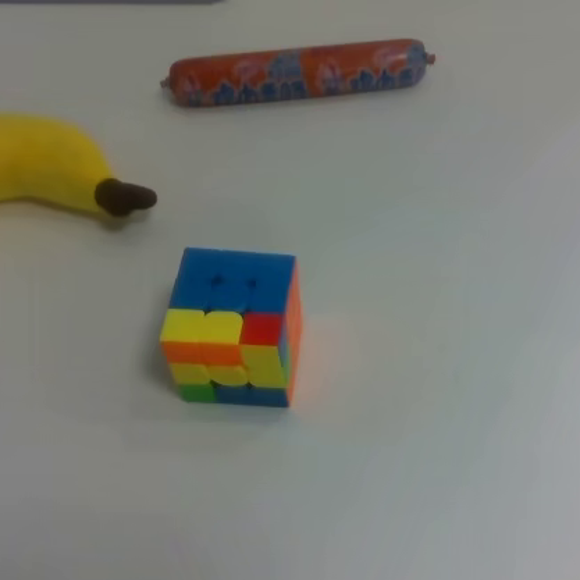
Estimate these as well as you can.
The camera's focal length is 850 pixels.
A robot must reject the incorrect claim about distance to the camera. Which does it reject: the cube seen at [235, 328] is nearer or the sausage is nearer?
the sausage is nearer
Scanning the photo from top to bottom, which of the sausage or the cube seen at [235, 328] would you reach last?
the cube
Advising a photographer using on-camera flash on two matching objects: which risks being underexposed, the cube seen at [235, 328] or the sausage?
the sausage
